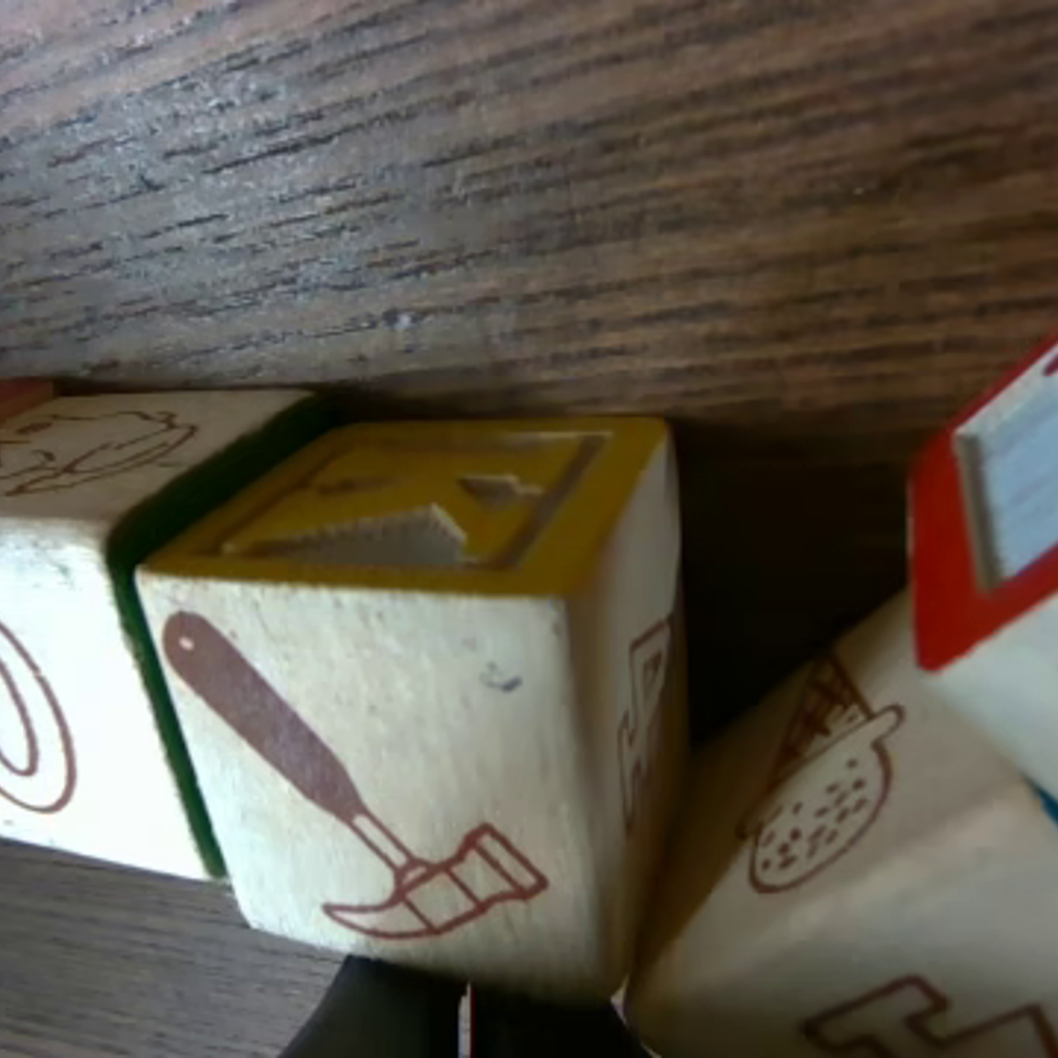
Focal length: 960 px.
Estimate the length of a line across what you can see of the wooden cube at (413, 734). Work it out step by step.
Real size ≈ 4.0 cm
Edge pixels: (405, 423), (419, 964)
Size in pixels = √((419 - 405)² + (964 - 423)²) = 541 px
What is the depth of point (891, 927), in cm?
5.0
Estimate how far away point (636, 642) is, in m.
0.062
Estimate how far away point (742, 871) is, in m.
0.061
